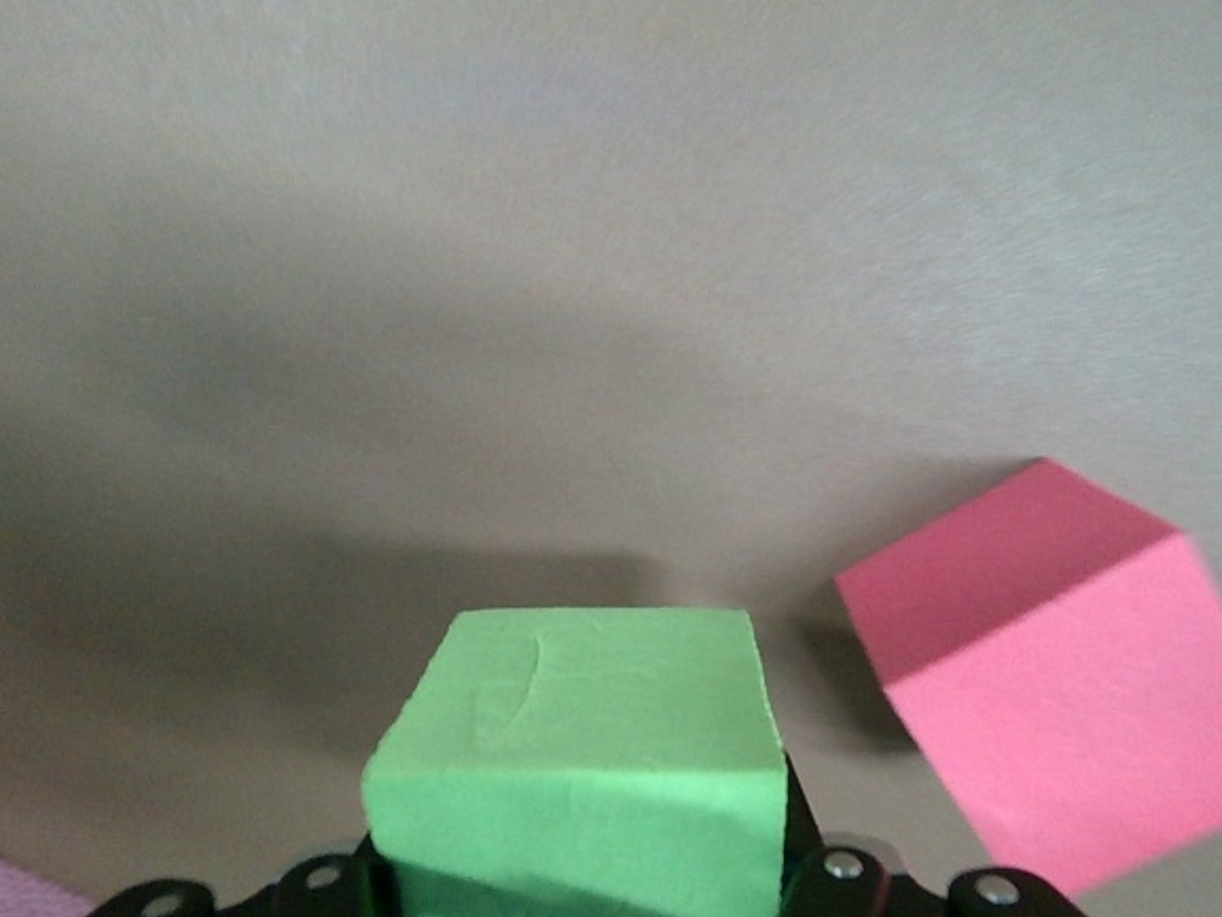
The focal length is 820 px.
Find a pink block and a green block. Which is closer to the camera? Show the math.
Pink block: at (1057, 649), depth: about 14.8 cm
Green block: at (577, 778), depth: about 11.2 cm
Compare the depths: 11.2 < 14.8
Closer to the camera: green block
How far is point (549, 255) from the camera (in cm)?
19.2
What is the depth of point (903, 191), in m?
0.19
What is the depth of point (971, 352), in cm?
19.4
